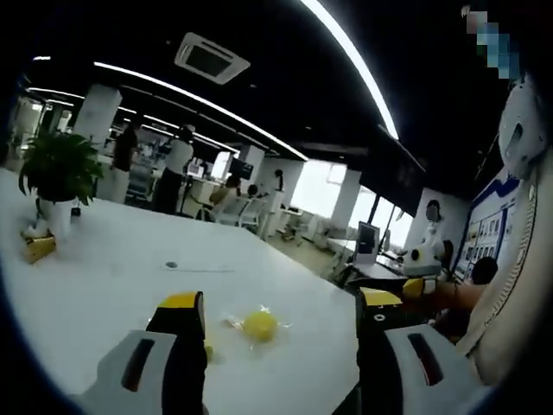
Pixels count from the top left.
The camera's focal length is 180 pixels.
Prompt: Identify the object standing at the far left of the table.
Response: a potted plant

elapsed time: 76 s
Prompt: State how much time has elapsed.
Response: 76 seconds

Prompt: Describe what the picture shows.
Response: A two-fingered gripper reaches over a white table toward a small yellow item in clear wrapping, with people and desks in an office behind.

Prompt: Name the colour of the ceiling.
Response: black

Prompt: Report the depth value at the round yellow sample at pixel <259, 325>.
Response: 357 millimeters.

